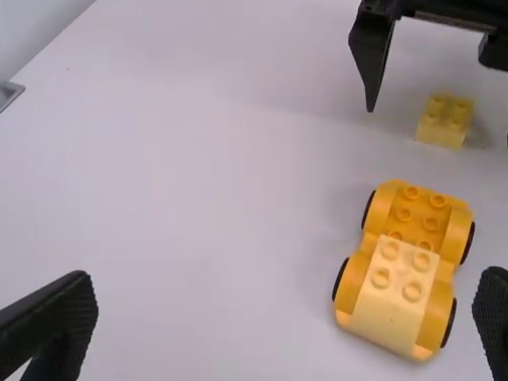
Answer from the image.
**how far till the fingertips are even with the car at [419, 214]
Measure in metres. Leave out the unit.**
0.121

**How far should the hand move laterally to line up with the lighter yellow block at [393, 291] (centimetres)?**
right 5.3

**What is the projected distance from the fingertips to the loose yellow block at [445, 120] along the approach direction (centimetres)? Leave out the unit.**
18.6

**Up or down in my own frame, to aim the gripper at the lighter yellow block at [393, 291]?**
down

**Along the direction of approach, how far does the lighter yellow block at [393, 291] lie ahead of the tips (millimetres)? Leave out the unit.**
71

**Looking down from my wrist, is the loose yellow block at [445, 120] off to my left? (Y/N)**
N

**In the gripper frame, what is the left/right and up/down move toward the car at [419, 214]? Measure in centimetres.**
right 8.0 / down 6.5

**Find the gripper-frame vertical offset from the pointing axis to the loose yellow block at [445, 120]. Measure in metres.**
down 0.031

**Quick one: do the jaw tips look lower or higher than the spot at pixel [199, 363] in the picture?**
higher

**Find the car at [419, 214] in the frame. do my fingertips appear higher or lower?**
lower

